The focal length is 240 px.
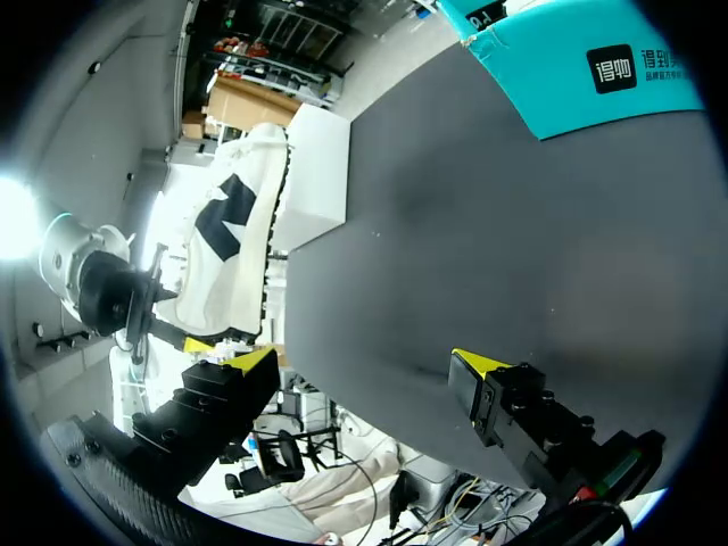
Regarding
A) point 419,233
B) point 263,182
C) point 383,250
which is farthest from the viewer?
point 383,250

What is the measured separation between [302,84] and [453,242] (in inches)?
137.50

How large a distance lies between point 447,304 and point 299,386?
1961 mm

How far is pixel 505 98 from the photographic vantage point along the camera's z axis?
0.223 m

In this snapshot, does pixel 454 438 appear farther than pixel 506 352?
Yes

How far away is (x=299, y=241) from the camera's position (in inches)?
26.50

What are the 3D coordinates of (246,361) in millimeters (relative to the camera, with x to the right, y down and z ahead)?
(-49, 38, 85)

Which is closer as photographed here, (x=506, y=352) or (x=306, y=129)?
(x=506, y=352)

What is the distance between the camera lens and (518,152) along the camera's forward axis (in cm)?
21.9

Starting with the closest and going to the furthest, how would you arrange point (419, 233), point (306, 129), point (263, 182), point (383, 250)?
point (263, 182) → point (419, 233) → point (383, 250) → point (306, 129)

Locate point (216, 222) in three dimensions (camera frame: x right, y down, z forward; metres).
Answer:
(-0.148, -0.046, 0.204)

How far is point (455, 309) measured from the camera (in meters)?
0.279

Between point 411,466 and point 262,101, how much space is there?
3823mm

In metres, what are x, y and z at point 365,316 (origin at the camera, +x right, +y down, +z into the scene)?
(0.000, 0.086, 0.425)

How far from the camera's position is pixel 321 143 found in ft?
1.643

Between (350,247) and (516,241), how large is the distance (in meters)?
0.332

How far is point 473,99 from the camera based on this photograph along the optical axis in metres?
0.267

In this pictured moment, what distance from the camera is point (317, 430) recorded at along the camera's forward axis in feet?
5.431

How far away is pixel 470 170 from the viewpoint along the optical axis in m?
0.276

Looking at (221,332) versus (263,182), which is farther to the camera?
(263,182)

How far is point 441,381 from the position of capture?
278 mm

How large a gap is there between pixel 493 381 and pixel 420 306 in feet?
0.865

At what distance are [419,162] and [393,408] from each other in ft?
1.314
